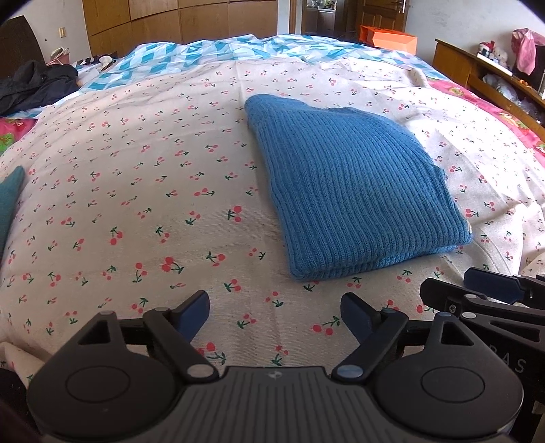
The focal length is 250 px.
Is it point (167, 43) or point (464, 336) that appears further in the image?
point (167, 43)

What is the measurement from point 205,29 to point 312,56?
169.3cm

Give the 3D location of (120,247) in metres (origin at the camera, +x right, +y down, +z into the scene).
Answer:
(-0.134, 0.010, 0.193)

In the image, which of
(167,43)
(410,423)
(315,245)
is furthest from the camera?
(167,43)

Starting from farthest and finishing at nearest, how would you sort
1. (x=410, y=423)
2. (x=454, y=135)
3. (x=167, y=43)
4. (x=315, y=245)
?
1. (x=167, y=43)
2. (x=454, y=135)
3. (x=315, y=245)
4. (x=410, y=423)

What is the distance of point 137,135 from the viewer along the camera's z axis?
0.31 m

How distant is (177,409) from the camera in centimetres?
4.4

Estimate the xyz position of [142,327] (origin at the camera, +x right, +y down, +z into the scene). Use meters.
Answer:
(-0.050, 0.035, 0.083)

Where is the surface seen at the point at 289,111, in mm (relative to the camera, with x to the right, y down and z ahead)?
(16, -138, 255)

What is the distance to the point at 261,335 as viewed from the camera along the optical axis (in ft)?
0.51

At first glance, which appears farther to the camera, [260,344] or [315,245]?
[315,245]

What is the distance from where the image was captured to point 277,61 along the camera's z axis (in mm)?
509

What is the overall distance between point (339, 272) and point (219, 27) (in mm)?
2349

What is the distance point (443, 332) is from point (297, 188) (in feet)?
0.48

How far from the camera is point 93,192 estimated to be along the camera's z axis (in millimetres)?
239

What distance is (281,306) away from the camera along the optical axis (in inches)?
6.67

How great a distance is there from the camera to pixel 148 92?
0.44 metres

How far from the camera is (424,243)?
175mm

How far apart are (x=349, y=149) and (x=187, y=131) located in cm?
21.9

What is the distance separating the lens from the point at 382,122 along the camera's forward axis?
0.25 metres

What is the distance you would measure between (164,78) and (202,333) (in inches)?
24.19

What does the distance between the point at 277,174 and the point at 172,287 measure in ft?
0.40

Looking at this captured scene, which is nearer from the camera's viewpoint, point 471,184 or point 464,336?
point 464,336
